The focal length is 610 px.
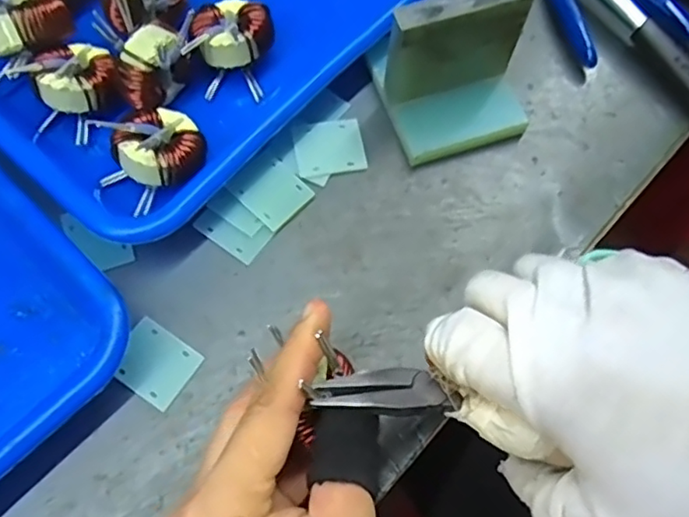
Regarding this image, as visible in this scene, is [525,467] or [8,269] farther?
[8,269]

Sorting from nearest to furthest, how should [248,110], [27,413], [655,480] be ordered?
[655,480] → [27,413] → [248,110]

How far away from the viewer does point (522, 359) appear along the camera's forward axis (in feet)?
0.63

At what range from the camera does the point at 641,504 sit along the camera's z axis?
0.579 feet

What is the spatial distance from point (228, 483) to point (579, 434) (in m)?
0.11

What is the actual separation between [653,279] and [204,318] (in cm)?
18.6

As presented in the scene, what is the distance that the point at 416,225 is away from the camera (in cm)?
29.9

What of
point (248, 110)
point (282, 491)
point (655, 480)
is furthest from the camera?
point (248, 110)

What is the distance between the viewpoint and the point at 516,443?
0.20 metres

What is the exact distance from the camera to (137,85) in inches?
11.34

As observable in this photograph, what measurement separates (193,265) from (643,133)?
24.5 centimetres

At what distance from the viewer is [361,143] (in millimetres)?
311

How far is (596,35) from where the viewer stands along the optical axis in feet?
1.13

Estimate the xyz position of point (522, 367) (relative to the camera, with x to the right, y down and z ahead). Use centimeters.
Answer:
(5.6, 3.4, 19.0)

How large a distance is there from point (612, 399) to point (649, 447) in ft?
0.05

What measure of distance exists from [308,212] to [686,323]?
17.2 centimetres

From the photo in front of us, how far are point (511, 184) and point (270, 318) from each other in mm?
138

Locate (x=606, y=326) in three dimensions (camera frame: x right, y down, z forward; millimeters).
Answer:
(81, 21, 186)

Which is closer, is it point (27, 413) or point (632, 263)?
point (632, 263)

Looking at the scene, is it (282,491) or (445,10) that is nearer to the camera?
(282,491)

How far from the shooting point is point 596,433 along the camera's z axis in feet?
0.58

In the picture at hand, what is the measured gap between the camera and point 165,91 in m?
0.31

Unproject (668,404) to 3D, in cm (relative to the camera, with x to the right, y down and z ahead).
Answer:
(9.2, 4.2, 17.3)
